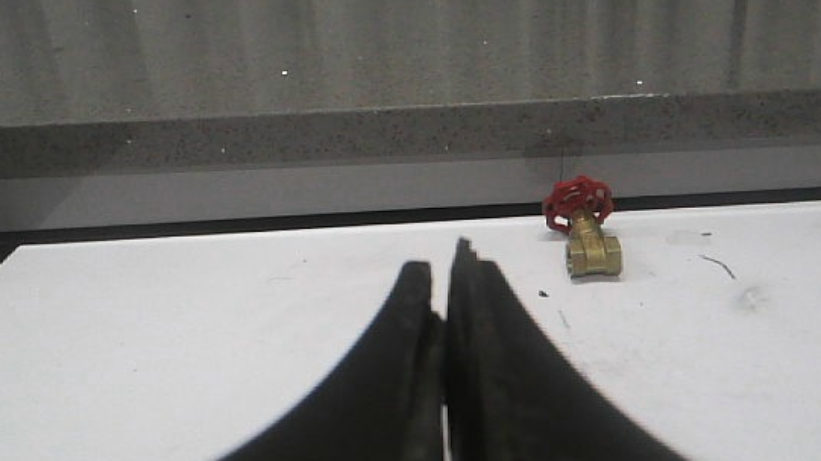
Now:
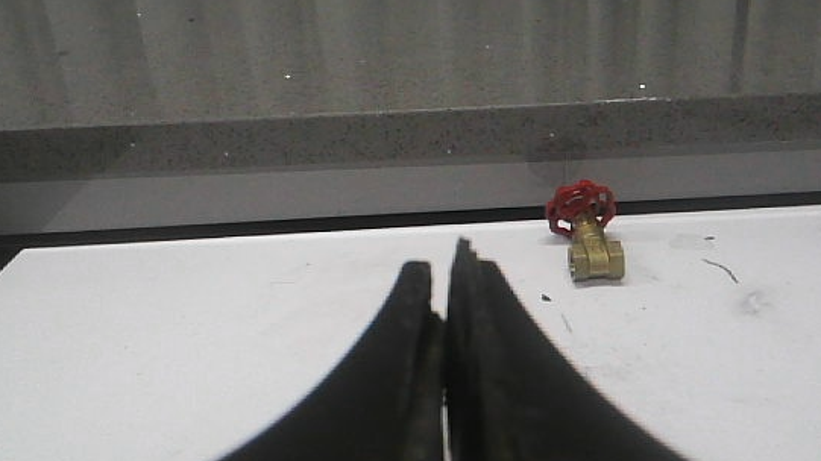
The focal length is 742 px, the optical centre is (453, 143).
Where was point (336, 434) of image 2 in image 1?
on the gripper
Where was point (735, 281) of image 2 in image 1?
[732, 277]
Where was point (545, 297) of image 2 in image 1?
[543, 293]
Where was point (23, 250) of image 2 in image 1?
[19, 247]
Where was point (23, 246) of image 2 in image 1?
[19, 243]
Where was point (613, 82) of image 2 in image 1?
[611, 78]
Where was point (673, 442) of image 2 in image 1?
[670, 437]
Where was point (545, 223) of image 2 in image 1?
[542, 219]
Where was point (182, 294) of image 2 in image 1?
[179, 291]
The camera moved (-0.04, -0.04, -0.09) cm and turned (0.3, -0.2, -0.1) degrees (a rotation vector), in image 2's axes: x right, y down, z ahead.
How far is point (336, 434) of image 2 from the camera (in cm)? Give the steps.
Match in image 1: it moves with the camera, so can't triangulate
Estimated depth ≈ 7.1 cm
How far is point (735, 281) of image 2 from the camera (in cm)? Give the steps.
Match in image 1: (732, 277)
Lens distortion: small
Corrected for the turn = (732, 277) rotated by (-0.3, 0.2, 0.1) degrees = (735, 282)
Shift in y = 282 - 281 = 1 px, too small to triangulate
Estimated depth ≈ 49.3 cm
